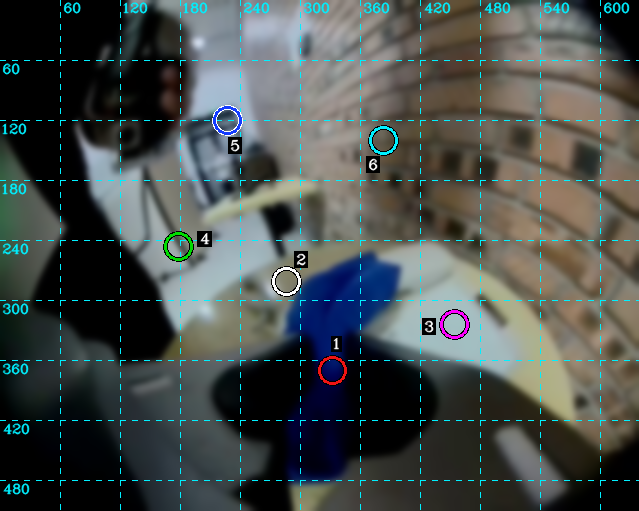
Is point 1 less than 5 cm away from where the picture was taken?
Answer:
No
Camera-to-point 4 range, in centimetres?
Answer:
168.9 cm
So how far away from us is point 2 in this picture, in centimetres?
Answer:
28.9 cm
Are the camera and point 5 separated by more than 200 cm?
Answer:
Yes
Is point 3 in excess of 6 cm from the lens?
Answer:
Yes
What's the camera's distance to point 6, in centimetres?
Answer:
34.5 cm
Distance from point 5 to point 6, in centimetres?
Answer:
595.4 cm
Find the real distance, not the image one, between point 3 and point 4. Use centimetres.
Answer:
249.7 cm
